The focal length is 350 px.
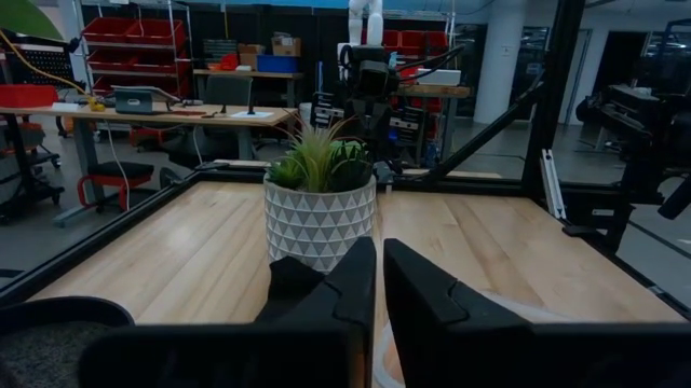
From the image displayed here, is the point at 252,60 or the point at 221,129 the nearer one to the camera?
the point at 221,129

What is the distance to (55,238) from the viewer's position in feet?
8.064

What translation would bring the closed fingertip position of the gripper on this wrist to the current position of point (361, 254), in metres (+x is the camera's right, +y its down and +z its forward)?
(-0.007, -0.004, -0.018)

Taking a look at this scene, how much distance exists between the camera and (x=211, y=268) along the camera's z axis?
0.457 m

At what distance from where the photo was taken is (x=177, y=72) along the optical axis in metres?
5.215

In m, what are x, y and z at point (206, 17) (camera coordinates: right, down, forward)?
(-2.223, -2.835, 5.457)

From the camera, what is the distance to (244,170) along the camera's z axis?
0.840 meters

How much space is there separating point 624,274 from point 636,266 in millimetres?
2621

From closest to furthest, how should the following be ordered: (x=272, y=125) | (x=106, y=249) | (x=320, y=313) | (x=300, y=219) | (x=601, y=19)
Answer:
(x=320, y=313)
(x=300, y=219)
(x=106, y=249)
(x=272, y=125)
(x=601, y=19)

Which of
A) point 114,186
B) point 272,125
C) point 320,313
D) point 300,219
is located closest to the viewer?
point 320,313

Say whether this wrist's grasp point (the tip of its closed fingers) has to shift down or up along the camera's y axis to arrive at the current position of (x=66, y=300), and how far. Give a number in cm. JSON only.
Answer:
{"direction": "down", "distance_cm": 5.3}

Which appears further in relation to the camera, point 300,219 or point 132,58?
point 132,58

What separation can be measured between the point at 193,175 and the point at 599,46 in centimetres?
644.0

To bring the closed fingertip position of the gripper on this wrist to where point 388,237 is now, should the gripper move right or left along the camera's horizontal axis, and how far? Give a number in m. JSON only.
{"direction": "right", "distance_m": 0.055}

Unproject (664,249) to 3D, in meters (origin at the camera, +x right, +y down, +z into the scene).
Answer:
(2.518, 0.413, 2.753)

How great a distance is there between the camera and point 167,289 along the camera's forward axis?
0.409 meters

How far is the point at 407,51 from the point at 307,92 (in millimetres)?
1736

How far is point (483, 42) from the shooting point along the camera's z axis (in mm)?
5376

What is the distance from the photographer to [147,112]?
7.472ft

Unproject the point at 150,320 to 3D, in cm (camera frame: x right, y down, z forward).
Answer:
(-20.3, 12.7, 35.6)

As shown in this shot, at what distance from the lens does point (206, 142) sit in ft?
8.998

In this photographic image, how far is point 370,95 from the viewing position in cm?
56.4

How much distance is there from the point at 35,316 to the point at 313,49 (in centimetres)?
589.7

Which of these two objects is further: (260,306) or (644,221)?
(644,221)

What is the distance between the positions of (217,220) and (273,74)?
5272 mm

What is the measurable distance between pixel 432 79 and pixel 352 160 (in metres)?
2.642

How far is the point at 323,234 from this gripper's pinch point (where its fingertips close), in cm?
27.5
